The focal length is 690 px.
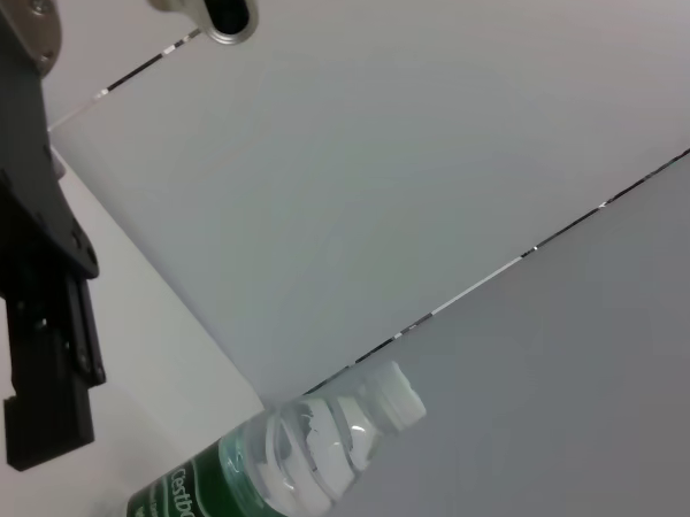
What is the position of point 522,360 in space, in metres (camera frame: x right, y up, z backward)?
(0.175, -0.100, -0.683)

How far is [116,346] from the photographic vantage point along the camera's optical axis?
0.531 meters

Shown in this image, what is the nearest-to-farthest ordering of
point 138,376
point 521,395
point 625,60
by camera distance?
point 138,376, point 521,395, point 625,60

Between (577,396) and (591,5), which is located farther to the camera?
(591,5)

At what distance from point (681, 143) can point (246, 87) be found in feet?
1.628

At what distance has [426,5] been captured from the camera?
0.697 metres

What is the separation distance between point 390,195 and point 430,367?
0.630 feet

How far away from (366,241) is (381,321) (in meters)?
0.103

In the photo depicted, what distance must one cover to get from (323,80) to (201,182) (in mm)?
163

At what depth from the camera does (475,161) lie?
0.765 metres

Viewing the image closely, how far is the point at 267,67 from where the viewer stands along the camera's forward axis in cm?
69.3

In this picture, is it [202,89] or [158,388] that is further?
[202,89]

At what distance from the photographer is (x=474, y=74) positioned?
73.1 cm

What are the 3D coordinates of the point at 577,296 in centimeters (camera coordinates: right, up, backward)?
(23.8, -3.9, -71.3)

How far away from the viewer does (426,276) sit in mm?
806

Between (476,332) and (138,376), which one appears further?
(476,332)

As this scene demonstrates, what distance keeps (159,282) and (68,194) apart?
0.137m

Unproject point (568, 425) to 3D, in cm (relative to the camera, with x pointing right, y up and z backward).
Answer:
(18.9, -14.1, -58.8)

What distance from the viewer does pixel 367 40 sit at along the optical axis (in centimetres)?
69.9

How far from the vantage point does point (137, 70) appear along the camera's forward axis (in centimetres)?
67.7

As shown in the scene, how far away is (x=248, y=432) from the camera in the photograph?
34.3 centimetres

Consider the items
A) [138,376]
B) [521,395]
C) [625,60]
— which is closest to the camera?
[138,376]

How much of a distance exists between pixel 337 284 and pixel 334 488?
18.15 inches
